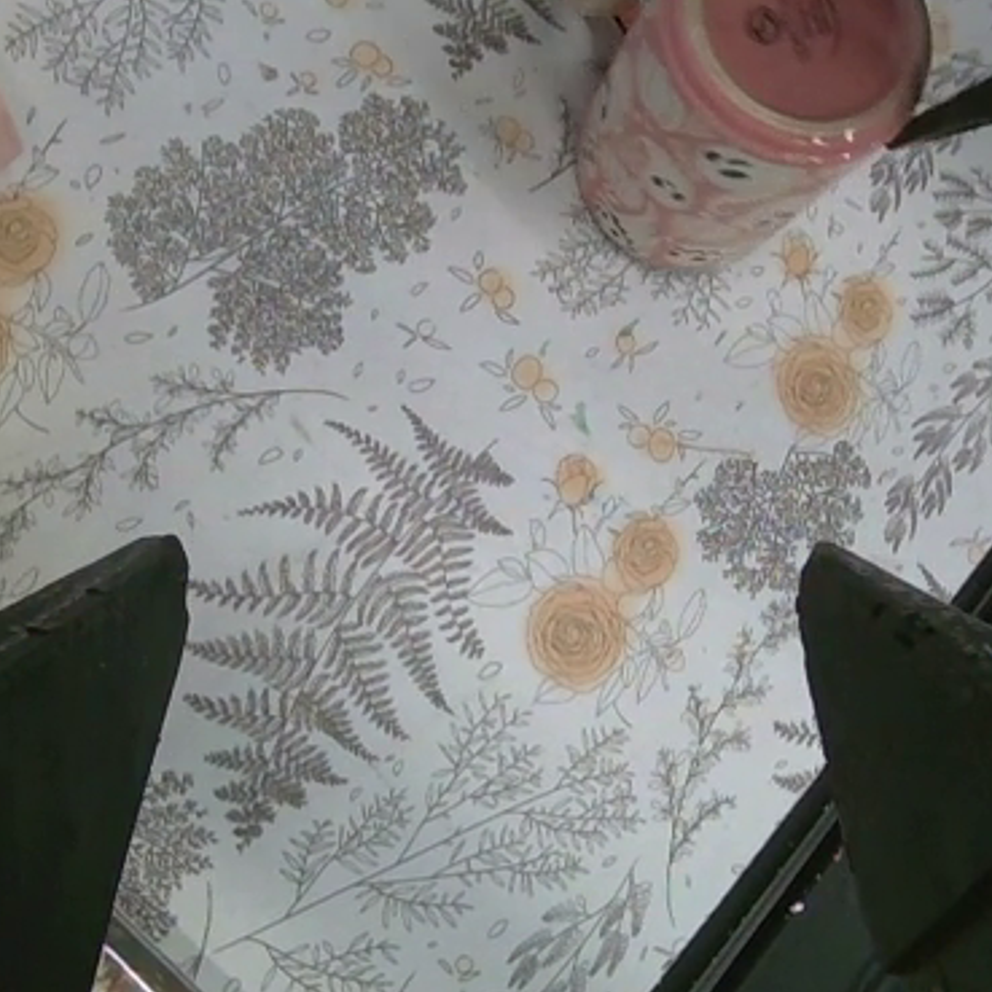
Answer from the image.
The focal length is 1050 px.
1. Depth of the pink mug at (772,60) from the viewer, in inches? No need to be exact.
Looks like 12 in.
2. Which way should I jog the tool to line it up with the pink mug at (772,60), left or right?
For the pink mug at (772,60), it's right.
